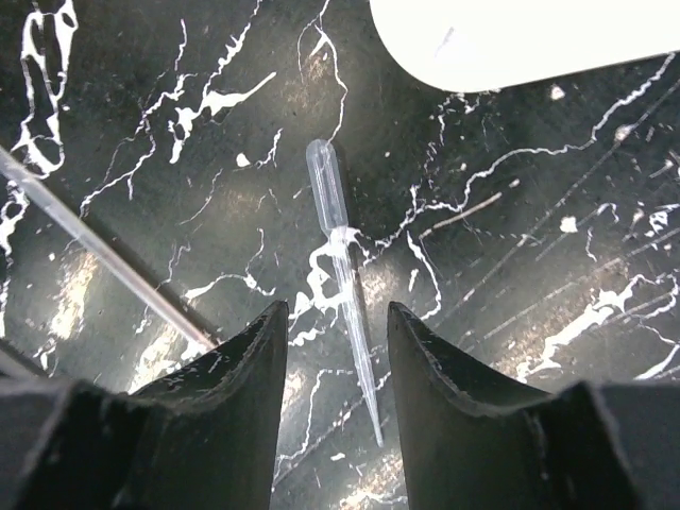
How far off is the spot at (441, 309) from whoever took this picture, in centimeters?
18.3 cm.
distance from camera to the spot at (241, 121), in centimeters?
17.6 cm.
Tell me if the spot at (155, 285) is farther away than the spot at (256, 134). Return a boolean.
True
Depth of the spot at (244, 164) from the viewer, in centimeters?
18.2 cm.
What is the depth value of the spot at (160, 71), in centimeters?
17.7 cm.
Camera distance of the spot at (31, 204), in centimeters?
21.9 cm.
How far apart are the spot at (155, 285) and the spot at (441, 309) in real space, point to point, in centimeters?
14.6 cm.
